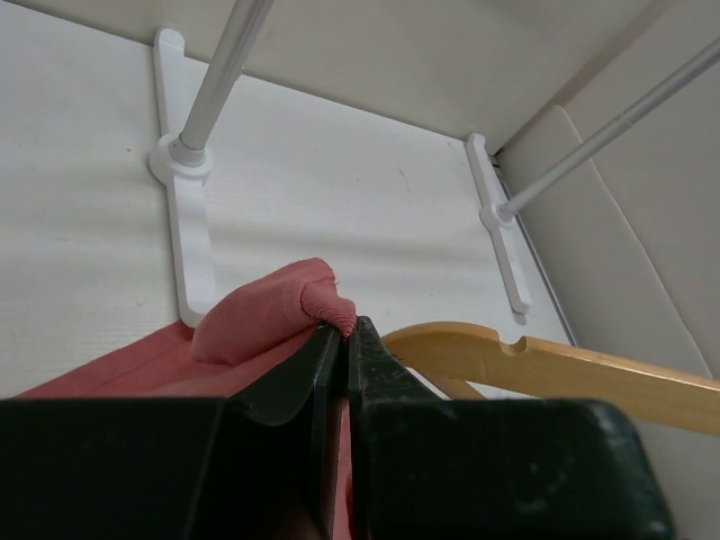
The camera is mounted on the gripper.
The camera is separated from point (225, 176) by 48.5 cm.
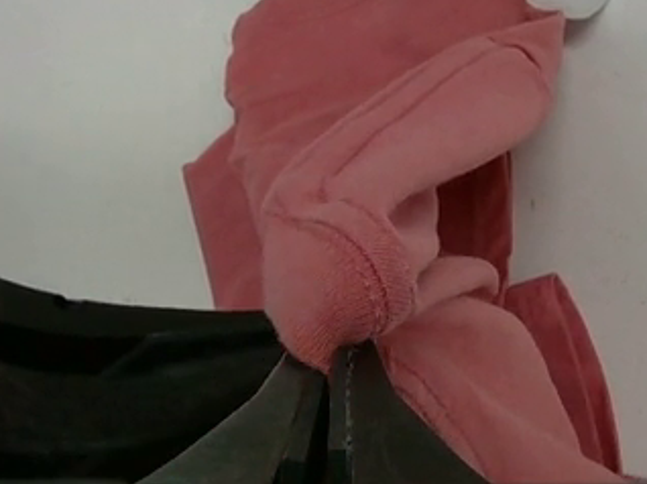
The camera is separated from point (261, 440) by 9.2 cm.
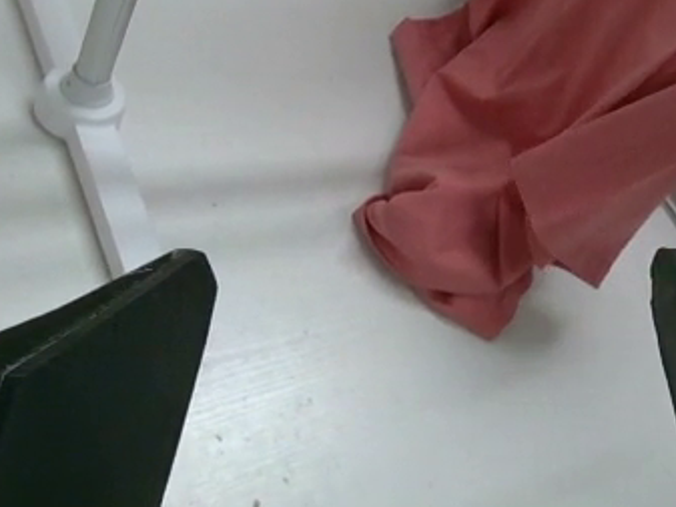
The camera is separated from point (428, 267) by 62.1 cm.
